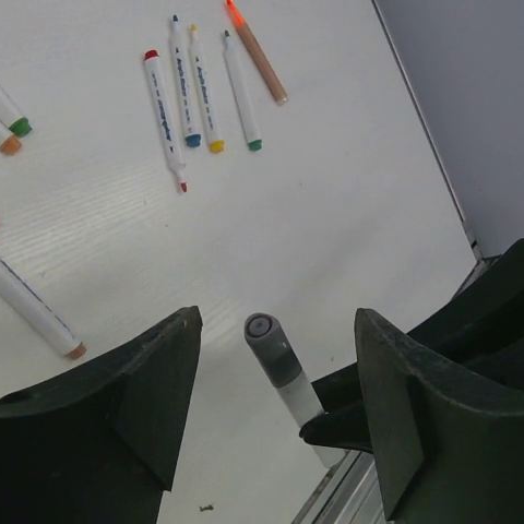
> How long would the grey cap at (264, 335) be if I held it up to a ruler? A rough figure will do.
From one end to the other, the grey cap at (264, 335) is roughly 3 cm.
